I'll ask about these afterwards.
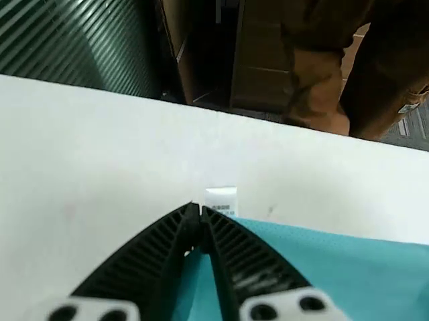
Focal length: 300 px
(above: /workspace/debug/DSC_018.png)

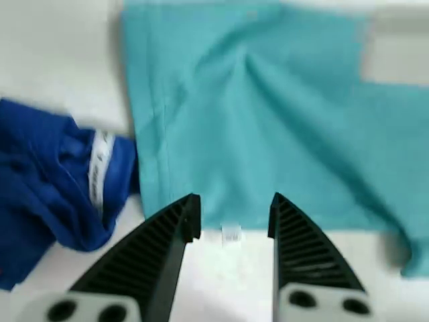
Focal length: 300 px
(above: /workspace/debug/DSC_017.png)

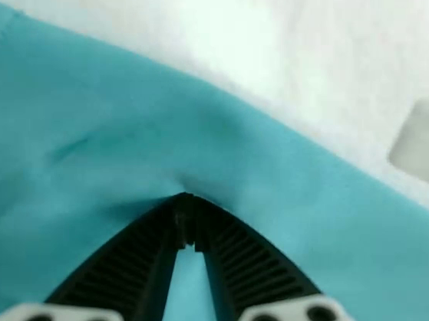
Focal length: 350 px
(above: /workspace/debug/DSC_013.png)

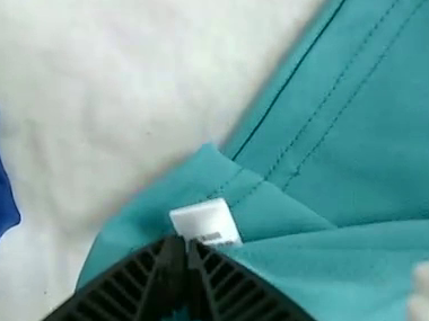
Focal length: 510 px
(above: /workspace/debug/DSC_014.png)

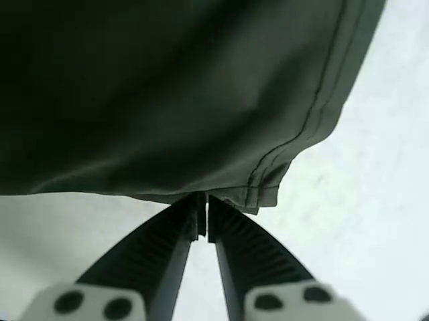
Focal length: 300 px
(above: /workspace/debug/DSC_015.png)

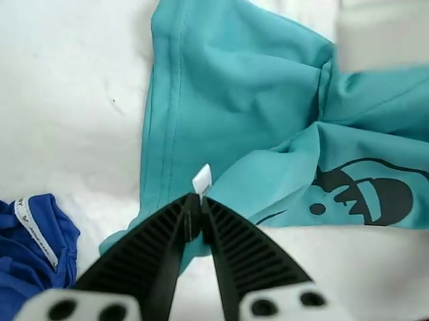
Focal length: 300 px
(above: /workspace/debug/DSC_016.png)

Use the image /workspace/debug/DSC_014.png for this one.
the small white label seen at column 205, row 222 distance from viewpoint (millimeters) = 154
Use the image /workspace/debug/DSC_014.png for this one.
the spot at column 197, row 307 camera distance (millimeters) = 124
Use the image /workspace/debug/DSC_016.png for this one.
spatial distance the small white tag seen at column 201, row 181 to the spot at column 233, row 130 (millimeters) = 81
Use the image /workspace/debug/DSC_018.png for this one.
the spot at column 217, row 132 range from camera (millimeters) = 352
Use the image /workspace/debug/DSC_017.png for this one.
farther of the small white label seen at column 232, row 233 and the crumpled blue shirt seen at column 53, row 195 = small white label
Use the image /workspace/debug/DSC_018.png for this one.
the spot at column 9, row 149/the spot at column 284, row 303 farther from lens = spot at column 9, row 149
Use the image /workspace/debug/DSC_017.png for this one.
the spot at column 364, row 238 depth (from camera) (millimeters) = 231
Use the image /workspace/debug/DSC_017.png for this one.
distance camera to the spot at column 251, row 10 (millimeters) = 166
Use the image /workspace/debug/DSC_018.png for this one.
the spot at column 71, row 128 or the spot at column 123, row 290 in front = spot at column 123, row 290
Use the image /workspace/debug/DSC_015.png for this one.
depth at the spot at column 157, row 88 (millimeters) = 127
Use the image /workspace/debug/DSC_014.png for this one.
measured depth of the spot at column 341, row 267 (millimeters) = 156
